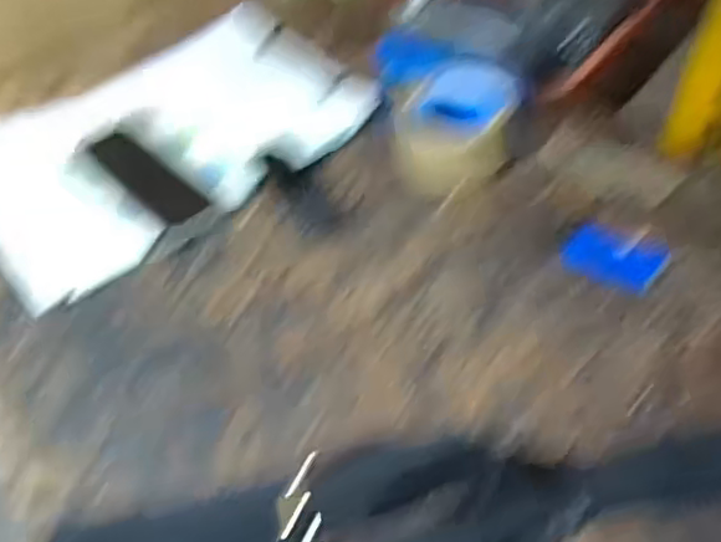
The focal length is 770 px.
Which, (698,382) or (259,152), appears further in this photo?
(259,152)

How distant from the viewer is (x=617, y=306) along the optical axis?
552 millimetres

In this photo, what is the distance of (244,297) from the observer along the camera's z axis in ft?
1.937

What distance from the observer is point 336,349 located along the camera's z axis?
55.5 centimetres

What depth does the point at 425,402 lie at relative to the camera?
523mm

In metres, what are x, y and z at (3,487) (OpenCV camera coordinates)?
(-0.235, 0.142, 0.502)

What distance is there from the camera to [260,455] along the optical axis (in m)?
0.511

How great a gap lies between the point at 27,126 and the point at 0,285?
0.550 feet

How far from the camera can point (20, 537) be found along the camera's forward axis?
0.477 metres

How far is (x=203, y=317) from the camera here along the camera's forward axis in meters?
0.581

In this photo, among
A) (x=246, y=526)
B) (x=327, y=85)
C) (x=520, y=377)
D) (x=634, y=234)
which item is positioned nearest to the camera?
(x=246, y=526)

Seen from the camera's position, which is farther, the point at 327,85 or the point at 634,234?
the point at 327,85

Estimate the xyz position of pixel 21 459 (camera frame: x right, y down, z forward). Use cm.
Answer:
(-22.9, 12.8, 51.8)

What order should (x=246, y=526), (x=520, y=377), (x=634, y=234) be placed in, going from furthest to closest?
1. (x=634, y=234)
2. (x=520, y=377)
3. (x=246, y=526)

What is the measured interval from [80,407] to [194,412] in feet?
0.273

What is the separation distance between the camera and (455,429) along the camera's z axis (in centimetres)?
50.6

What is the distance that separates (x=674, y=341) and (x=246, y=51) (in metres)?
0.494

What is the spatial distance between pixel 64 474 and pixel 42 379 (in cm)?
8.8

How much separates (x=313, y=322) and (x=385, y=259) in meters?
0.080

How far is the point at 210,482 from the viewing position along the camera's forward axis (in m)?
0.502

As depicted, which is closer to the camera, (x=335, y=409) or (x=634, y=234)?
(x=335, y=409)

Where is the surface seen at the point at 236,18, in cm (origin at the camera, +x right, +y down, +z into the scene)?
(-13.1, -26.7, 80.9)

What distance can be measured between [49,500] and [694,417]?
1.372 feet
